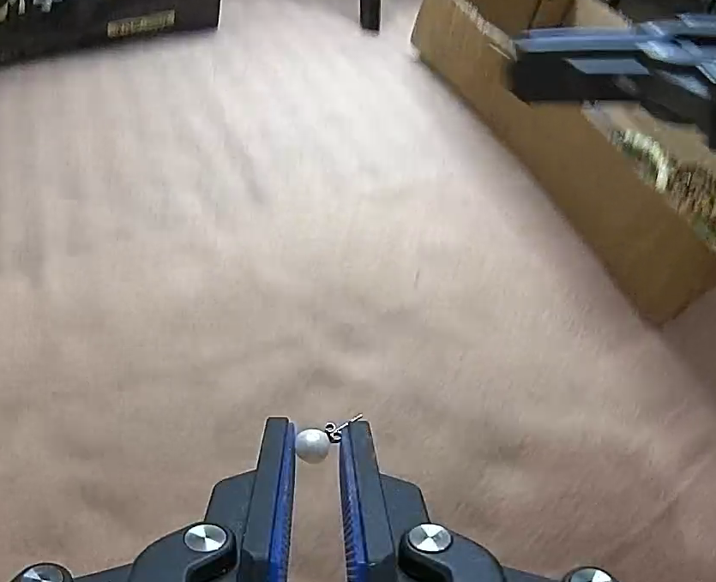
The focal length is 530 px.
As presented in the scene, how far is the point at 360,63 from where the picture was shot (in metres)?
0.334

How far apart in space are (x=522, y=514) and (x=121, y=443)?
0.496 ft

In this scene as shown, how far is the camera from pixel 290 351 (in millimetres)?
202

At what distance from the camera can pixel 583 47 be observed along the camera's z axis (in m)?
0.131

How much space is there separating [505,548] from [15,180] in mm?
277

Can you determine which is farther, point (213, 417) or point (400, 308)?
point (400, 308)

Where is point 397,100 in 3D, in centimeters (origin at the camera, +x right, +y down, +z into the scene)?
(2.6, -11.8, 31.4)

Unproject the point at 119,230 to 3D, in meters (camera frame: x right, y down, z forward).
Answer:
(-0.106, -0.028, 0.218)

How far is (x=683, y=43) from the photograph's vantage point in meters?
0.136

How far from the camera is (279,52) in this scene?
323 millimetres

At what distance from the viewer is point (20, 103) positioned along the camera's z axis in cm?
25.5

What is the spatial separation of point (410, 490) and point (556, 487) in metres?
0.126

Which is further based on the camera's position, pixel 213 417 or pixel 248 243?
pixel 248 243

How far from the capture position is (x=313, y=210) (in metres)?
0.246

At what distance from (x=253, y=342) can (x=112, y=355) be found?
2.17 inches

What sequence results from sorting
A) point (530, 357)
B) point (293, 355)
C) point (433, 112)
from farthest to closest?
point (433, 112) > point (530, 357) > point (293, 355)

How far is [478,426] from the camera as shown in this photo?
0.658 ft

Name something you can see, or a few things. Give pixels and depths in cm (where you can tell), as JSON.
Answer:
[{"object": "tan blanket", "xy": [55, 276], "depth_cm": 19.7}, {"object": "pearl stud", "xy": [312, 445]}]
